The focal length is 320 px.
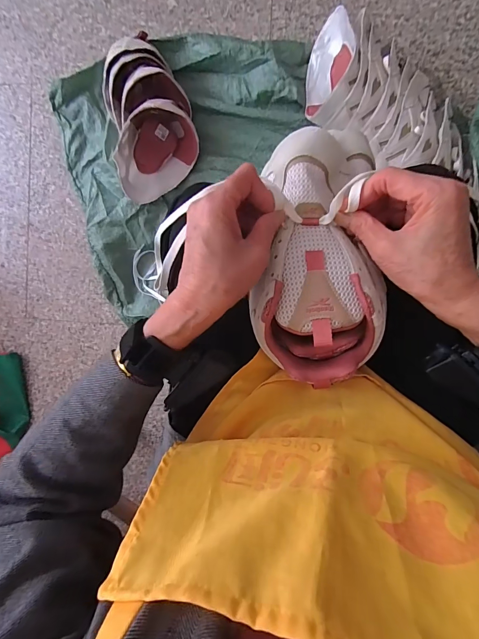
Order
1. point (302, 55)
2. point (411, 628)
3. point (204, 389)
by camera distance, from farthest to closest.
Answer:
point (302, 55), point (204, 389), point (411, 628)

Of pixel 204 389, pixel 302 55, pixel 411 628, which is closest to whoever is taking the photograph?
pixel 411 628

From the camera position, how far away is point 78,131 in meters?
0.752

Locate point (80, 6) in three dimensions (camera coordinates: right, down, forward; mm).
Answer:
(-360, -708, 735)

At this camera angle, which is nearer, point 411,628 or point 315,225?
point 411,628

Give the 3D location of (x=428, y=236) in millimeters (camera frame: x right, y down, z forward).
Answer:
(141, -62, 239)

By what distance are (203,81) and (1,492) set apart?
2.698 feet

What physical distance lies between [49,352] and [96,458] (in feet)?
2.246

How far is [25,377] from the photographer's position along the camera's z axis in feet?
2.758

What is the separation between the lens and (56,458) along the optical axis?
0.782 ft

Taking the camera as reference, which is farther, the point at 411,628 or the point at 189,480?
the point at 189,480

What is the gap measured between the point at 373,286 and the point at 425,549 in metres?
0.188

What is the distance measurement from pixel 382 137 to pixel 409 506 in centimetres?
61.0

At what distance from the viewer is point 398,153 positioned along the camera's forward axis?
586 millimetres

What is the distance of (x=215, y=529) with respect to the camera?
0.197m

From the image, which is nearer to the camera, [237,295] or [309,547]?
[309,547]

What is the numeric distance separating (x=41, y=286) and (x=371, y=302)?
825 mm

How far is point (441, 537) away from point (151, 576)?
0.170 m

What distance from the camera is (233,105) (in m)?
0.705

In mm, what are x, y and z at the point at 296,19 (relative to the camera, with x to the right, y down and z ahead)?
(122, -643, 694)

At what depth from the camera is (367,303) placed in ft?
0.888

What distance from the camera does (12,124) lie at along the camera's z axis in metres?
0.783

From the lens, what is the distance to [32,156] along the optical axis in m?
0.785
